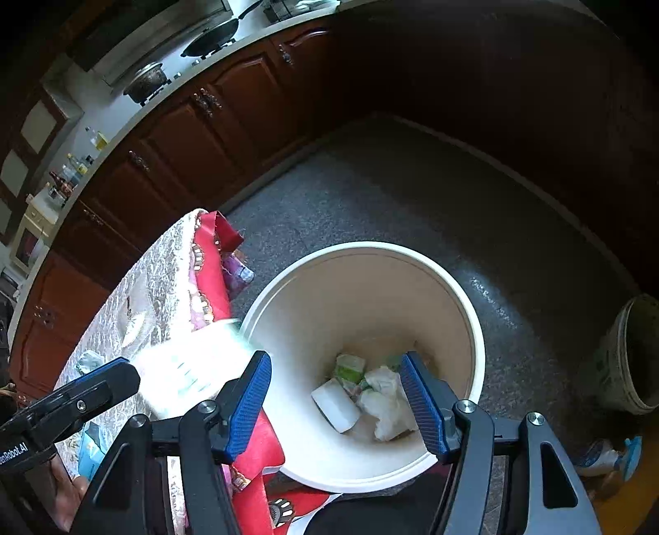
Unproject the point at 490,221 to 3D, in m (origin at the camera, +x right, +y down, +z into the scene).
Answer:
(0.564, -0.251, 0.755)

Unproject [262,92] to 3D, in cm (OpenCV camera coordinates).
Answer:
(-33.4, -96.5, 91.3)

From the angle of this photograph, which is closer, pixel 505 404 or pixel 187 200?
pixel 505 404

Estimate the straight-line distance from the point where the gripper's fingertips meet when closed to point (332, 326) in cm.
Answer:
28.6

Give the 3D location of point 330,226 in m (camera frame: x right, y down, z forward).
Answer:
(-0.004, -0.261, 1.001)

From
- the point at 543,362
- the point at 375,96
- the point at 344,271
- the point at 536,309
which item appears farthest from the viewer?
the point at 375,96

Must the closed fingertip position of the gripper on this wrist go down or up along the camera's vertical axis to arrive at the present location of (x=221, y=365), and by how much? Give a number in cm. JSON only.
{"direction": "down", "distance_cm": 3.0}

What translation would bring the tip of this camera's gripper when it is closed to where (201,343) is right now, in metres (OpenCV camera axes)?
(-0.124, 0.011, 0.084)

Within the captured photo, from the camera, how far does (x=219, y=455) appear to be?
59mm

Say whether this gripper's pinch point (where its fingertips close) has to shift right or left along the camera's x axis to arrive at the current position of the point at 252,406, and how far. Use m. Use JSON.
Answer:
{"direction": "left", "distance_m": 0.033}

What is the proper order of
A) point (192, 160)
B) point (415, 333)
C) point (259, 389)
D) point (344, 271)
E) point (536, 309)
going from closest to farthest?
point (259, 389) → point (344, 271) → point (415, 333) → point (536, 309) → point (192, 160)

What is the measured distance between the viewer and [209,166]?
1069 millimetres

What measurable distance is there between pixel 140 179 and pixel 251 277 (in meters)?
0.99

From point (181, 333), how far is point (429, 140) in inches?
52.30

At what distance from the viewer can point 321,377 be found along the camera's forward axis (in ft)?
1.50

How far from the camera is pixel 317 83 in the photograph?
3.241 feet

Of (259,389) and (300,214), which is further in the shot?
(300,214)

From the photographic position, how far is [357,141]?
4.081 ft

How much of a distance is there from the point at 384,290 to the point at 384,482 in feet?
0.80

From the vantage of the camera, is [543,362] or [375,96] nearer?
[543,362]

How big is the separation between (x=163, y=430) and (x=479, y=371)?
0.24 meters

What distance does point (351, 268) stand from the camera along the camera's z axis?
325 mm

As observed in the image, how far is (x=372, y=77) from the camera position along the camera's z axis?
0.99 m

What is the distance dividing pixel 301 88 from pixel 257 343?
4.234 feet

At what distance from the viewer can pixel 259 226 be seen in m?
1.17

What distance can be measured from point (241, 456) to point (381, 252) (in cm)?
25.3

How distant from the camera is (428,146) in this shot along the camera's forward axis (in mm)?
1033
